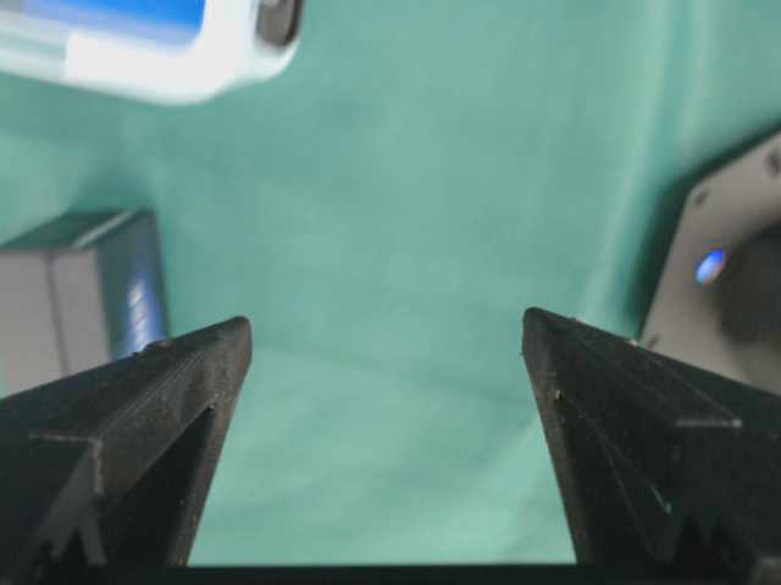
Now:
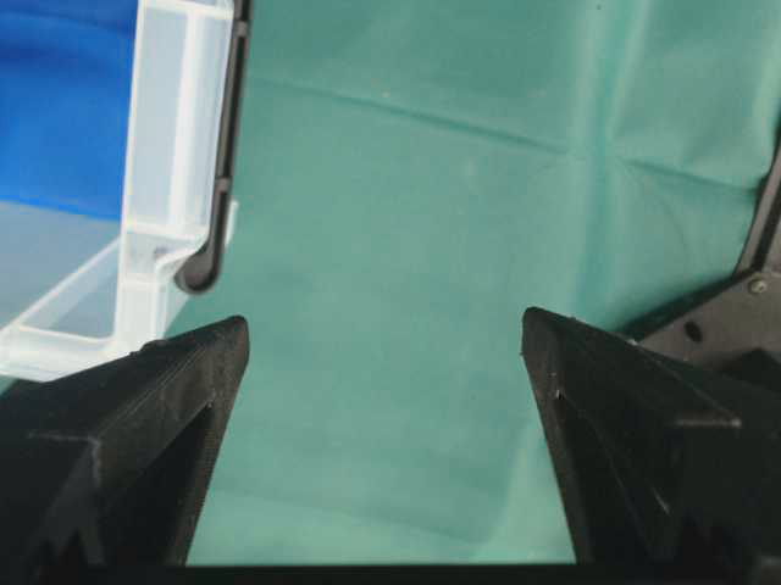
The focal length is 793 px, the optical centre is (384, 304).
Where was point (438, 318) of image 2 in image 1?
[505, 171]
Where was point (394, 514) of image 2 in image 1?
[453, 388]
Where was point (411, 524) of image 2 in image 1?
[470, 399]
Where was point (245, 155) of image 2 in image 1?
out of view
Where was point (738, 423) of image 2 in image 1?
on the gripper
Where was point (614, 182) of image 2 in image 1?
[691, 22]
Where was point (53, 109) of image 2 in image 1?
out of view
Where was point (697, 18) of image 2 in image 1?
out of view
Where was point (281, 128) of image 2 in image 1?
out of view
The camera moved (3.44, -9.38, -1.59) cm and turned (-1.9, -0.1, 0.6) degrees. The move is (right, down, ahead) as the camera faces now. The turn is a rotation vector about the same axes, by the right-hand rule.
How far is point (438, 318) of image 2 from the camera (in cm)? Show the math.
Match in image 1: (505, 171)
Lens distortion: small
With the camera's turn undone = (505, 171) rotated by (1.9, 0.1, -0.6) degrees = (506, 142)
Shift in y = 142 - 318 = -176 px
Pixels from centre = 142 - 304 = -162 px
Depth = (focal length * move down - pixels from centre * move ahead) / shift = (793 * (-9.38) - (-162) * (-1.59)) / (-176) = (-7438.34 - 257.58) / (-176) = -7695.92 / (-176) = 43.7 cm
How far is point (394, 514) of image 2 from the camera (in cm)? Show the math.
Match in image 1: (453, 388)
Lens distortion: small
With the camera's turn undone = (453, 388) rotated by (1.9, 0.1, -0.6) degrees = (455, 361)
Shift in y = 361 - 514 = -153 px
Pixels from centre = 361 - 304 = 57 px
Depth = (focal length * move down - pixels from centre * move ahead) / shift = (793 * (-9.38) - 57 * (-1.59)) / (-153) = (-7438.34 - (-90.63)) / (-153) = -7347.71 / (-153) = 48.0 cm
